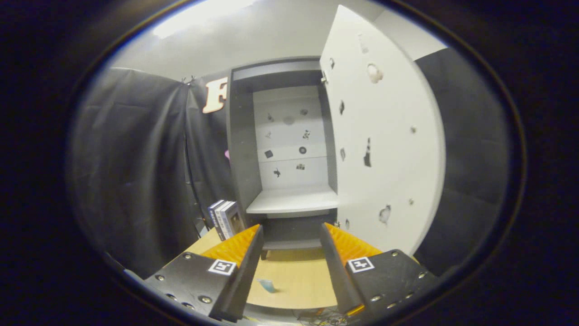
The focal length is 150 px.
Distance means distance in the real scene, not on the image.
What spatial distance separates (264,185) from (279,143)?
261mm

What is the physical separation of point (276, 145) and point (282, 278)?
702 mm

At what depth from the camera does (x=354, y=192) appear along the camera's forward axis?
35.7cm

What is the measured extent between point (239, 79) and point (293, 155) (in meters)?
0.49

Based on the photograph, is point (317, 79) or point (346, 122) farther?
point (317, 79)

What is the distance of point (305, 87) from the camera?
68.9cm

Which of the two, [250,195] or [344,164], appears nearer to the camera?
[344,164]

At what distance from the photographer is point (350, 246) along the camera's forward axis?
9.6 centimetres

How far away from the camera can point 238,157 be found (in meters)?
0.53

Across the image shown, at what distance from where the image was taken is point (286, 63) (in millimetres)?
452

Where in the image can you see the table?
(294, 281)

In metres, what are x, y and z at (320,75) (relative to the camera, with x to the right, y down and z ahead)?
(0.119, -0.465, 0.519)

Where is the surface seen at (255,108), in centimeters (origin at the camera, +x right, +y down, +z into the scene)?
(-19.7, -36.6, 71.4)

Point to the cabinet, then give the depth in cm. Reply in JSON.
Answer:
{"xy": [283, 149], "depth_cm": 73.8}

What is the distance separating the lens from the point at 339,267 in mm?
72

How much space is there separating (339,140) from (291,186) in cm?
42.4

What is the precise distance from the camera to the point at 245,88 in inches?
23.76

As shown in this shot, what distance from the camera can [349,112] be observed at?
319mm
